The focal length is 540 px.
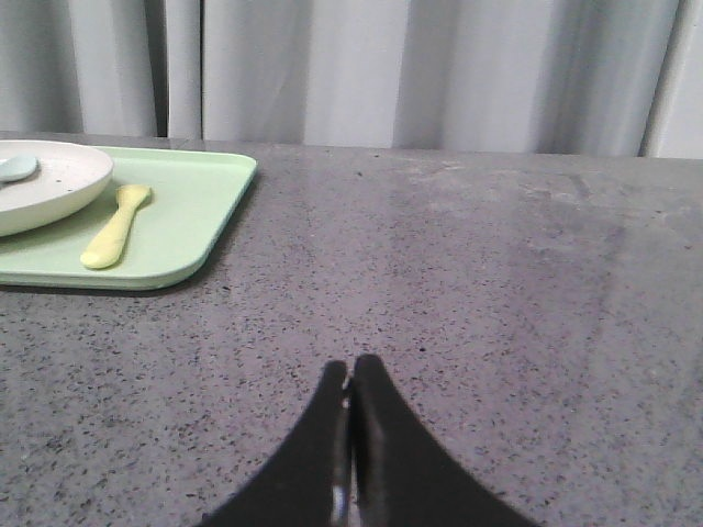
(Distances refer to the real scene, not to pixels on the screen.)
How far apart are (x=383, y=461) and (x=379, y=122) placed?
0.60 meters

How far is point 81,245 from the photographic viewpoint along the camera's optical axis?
0.37 metres

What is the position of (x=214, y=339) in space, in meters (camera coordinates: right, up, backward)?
(-0.068, -0.045, -0.276)

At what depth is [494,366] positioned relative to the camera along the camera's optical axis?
0.27 metres

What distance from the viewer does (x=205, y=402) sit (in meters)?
0.23

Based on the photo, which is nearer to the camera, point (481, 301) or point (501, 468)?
point (501, 468)

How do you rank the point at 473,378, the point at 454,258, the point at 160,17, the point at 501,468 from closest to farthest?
the point at 501,468, the point at 473,378, the point at 454,258, the point at 160,17

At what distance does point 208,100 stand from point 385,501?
63.0 centimetres

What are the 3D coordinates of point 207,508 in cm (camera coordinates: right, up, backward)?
(-4.8, -8.8, -18.7)

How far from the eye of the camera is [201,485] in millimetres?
195

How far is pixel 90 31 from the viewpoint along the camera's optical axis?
23.85 inches

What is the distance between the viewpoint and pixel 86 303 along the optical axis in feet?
0.99

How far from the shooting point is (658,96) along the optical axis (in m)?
0.63

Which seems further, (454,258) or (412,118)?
(412,118)

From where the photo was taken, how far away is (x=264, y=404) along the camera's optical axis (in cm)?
23.4

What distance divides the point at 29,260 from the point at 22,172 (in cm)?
15.9

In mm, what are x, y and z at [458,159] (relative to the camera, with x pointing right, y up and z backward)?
(126, 104, -617)

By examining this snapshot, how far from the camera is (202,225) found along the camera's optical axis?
0.41m

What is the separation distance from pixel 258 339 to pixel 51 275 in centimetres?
12.9

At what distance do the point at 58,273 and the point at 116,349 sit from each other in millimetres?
74

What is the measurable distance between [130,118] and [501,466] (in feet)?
1.94

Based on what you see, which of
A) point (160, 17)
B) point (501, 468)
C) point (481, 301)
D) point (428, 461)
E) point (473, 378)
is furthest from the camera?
point (160, 17)

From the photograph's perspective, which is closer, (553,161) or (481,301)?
(481,301)
